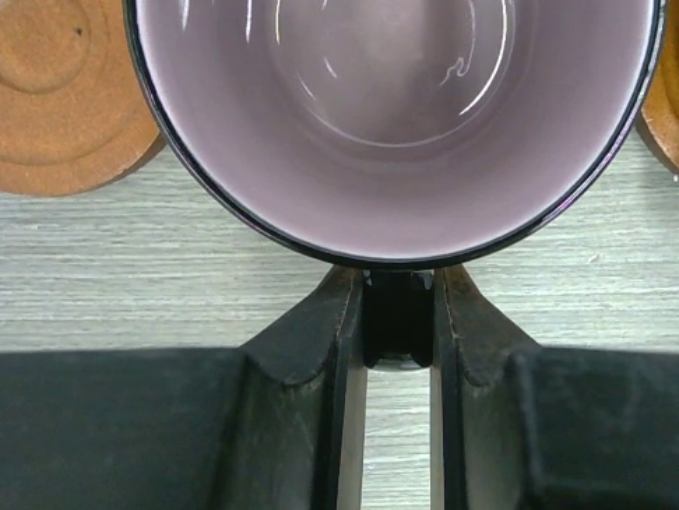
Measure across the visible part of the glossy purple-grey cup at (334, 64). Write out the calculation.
Actual size ≈ 8.3 cm
Edges: (137, 64), (654, 64)
Size in pixels = 654 − 137 = 517 px
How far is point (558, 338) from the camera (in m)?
0.209
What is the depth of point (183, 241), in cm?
20.3
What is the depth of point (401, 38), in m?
0.123
